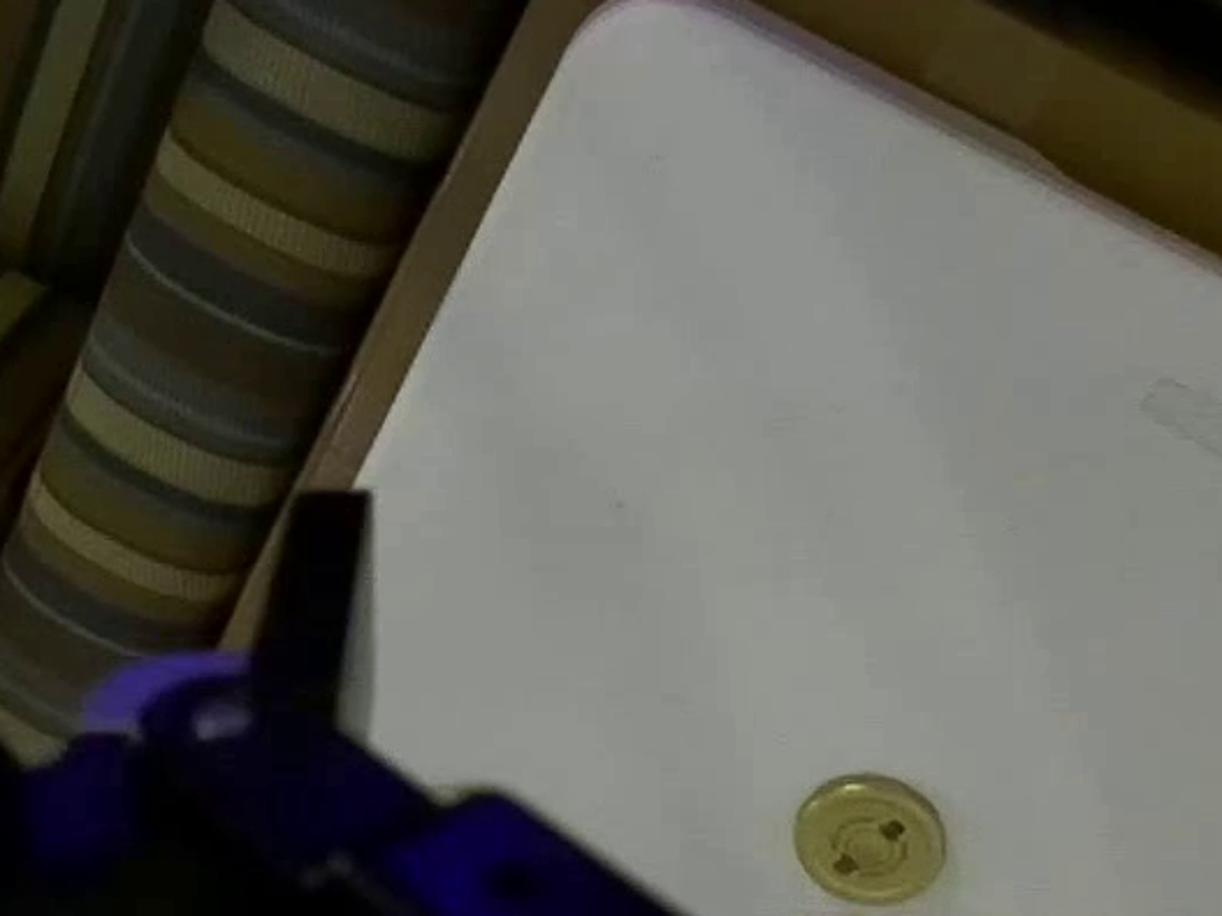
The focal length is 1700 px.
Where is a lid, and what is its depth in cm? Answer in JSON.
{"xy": [873, 840], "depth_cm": 77.5}
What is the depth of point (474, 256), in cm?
70.0
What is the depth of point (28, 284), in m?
1.004
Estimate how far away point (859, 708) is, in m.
0.752
